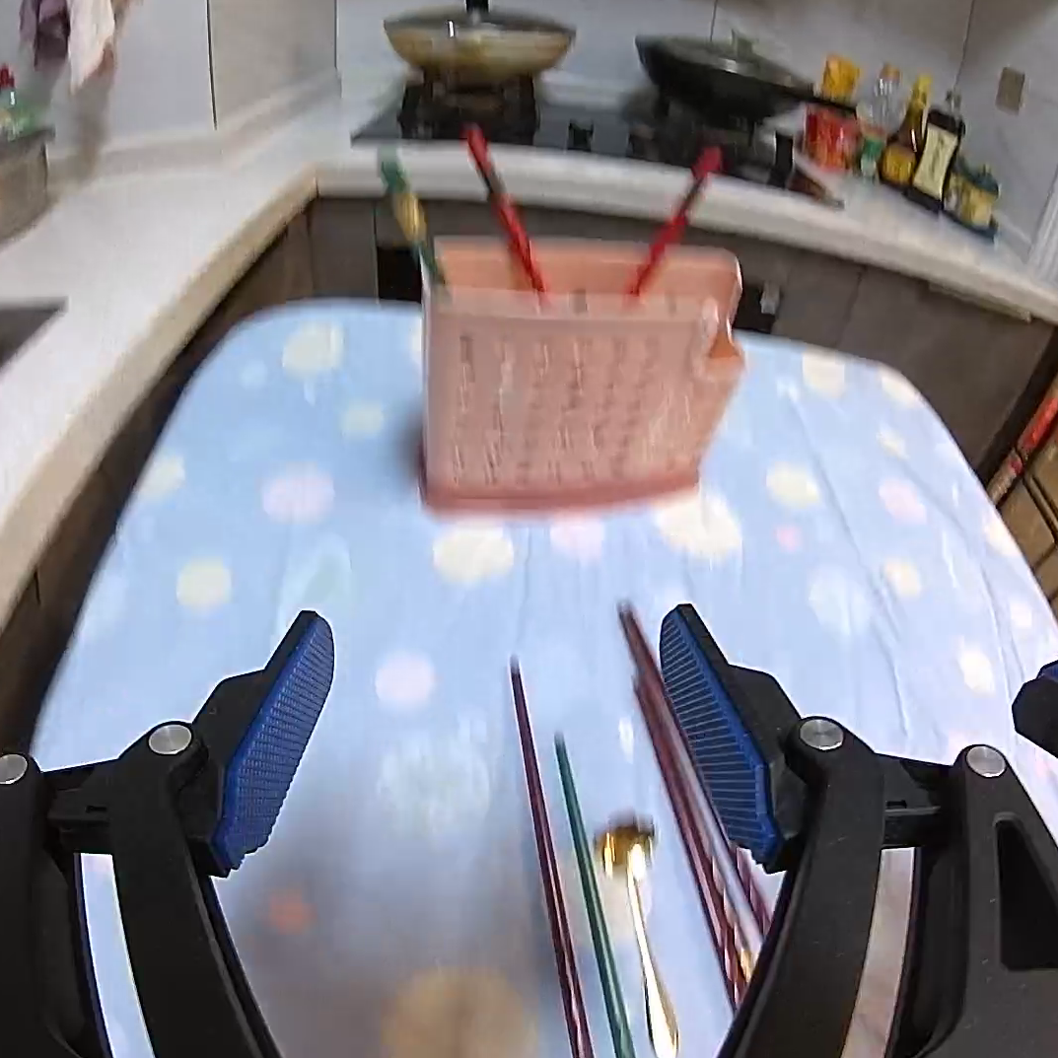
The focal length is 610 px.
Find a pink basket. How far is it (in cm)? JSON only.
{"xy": [581, 395], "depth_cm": 31.1}
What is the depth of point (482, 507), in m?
0.362
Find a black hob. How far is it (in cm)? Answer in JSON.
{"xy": [493, 110], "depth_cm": 89.7}
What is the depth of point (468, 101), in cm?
88.9
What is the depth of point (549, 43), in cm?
78.3
